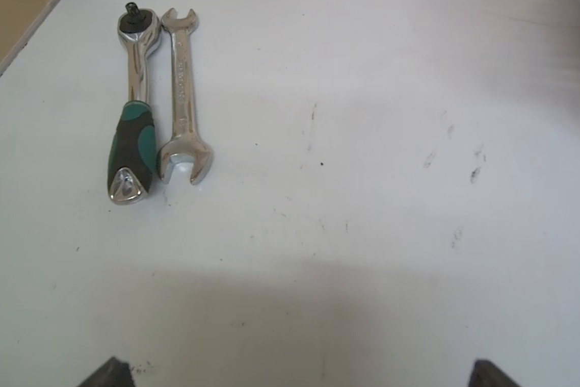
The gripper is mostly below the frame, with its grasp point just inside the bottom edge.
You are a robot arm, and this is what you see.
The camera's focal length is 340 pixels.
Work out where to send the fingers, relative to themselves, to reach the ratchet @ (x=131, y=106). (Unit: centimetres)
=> 10.1 centimetres left, 3.3 centimetres up, 14.2 centimetres forward
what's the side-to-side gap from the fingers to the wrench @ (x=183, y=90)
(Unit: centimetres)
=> 7.5 centimetres left
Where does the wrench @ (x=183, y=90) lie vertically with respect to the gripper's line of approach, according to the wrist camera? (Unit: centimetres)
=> 3.8 centimetres up
